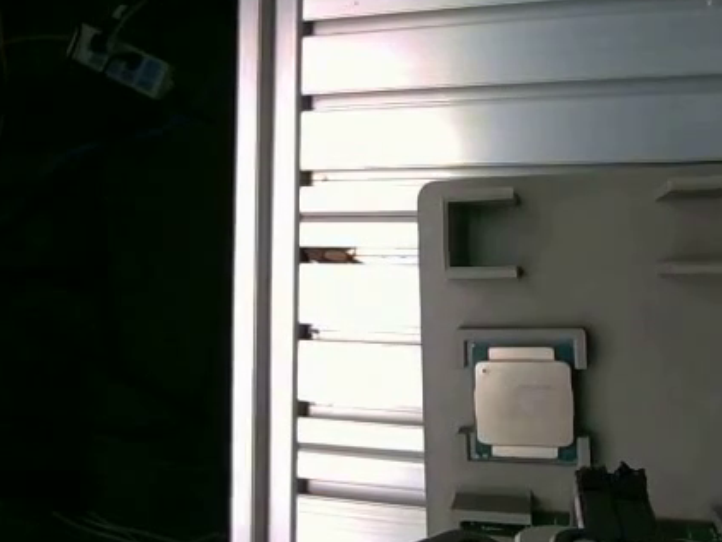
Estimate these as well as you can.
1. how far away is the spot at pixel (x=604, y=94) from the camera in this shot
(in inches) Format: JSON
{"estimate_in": 12.1}
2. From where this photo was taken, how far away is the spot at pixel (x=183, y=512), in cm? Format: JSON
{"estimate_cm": 135.6}
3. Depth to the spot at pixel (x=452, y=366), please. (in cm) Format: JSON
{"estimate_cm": 31.8}
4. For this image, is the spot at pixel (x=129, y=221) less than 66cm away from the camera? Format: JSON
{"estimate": false}
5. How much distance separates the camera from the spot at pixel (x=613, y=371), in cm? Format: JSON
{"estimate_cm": 30.1}
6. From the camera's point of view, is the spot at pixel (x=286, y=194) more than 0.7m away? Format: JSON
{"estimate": false}
